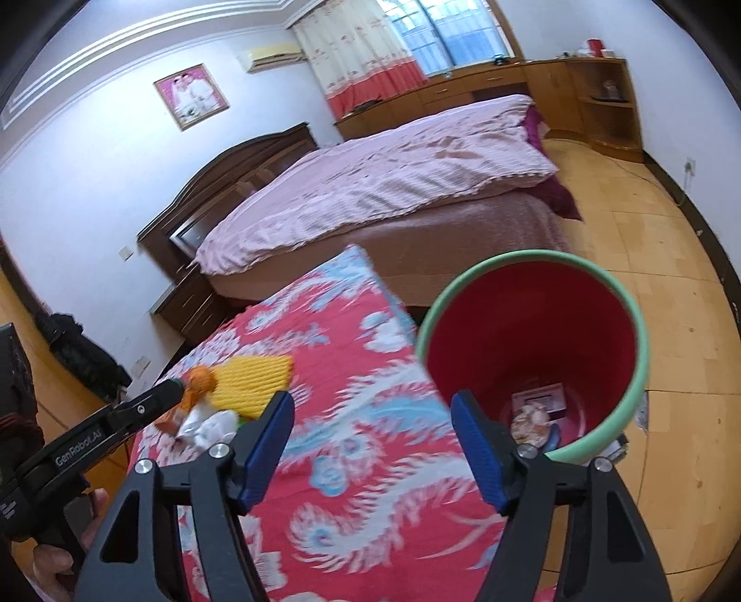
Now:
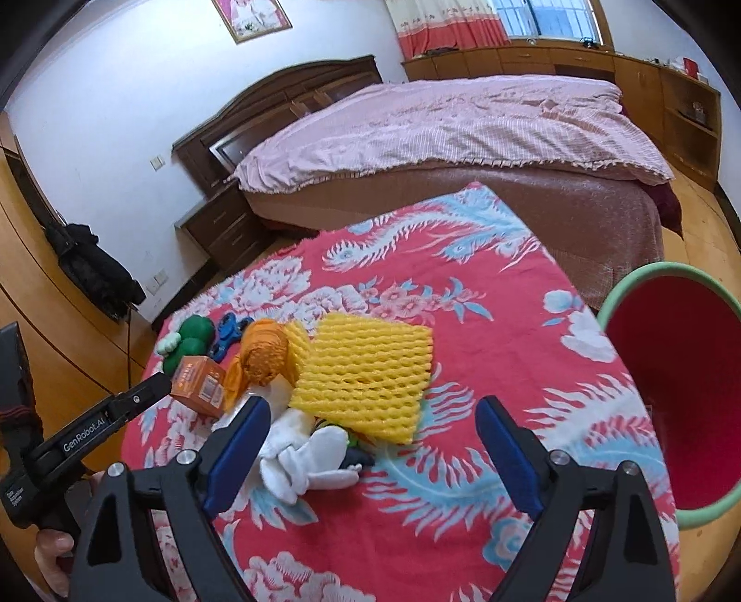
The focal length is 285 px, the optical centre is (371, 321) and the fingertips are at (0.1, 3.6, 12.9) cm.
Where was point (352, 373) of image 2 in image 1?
[243, 385]
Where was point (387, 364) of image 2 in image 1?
[262, 378]
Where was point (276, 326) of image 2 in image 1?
[205, 367]
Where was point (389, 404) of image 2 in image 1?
[260, 398]
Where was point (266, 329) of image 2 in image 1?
[199, 368]
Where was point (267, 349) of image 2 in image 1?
[199, 377]
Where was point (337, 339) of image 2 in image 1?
[237, 368]
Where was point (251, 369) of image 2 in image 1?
[192, 389]
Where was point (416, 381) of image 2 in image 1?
[277, 385]
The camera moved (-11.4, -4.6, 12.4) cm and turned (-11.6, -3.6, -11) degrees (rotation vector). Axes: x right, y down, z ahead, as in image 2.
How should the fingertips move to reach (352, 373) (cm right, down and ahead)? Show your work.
Match in image 1: (243, 385)
Lens distortion: too large to triangulate
Depth: about 17.0 cm
Right of the camera = (x - centre x) * depth / focal length = (352 - 371) * 17.0 / 285 = -1.1 cm
Down from the camera = (y - centre y) * depth / focal length = (373 - 321) * 17.0 / 285 = 3.1 cm
From the fingertips = (right, down, depth) - fingertips = (-1.1, 3.1, 17.0) - (0.1, 3.6, 12.9) = (-1.2, -0.5, 4.1) cm
Would closing now pinch that exact spot? no
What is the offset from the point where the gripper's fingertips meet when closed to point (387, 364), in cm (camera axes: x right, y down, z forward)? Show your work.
Match in image 1: (262, 378)
Lens distortion: too large to triangulate
Depth: about 17.5 cm
Right of the camera = (x - centre x) * depth / focal length = (387 - 371) * 17.5 / 285 = 1.0 cm
Down from the camera = (y - centre y) * depth / focal length = (364 - 321) * 17.5 / 285 = 2.6 cm
From the fingertips = (right, down, depth) - fingertips = (1.0, 2.6, 17.5) - (0.1, 3.6, 12.9) = (0.9, -1.0, 4.6) cm
Would closing now pinch that exact spot? no
